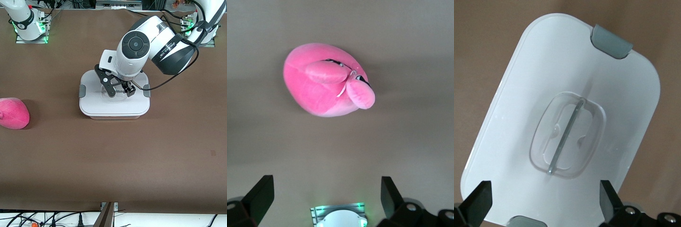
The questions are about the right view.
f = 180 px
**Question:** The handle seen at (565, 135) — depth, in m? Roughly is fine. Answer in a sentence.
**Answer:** The z-distance from the camera to the handle seen at (565, 135) is 0.28 m.

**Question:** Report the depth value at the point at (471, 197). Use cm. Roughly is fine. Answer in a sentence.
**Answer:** The estimated depth of the point at (471, 197) from the camera is 12 cm.

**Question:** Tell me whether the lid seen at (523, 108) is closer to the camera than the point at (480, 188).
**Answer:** no

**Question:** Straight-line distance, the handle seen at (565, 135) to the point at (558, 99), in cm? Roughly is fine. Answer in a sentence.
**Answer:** Measured in 3D, the distance from the handle seen at (565, 135) to the point at (558, 99) is 6 cm.

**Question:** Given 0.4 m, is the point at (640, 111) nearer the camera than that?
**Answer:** yes

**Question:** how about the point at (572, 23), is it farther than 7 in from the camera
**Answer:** yes

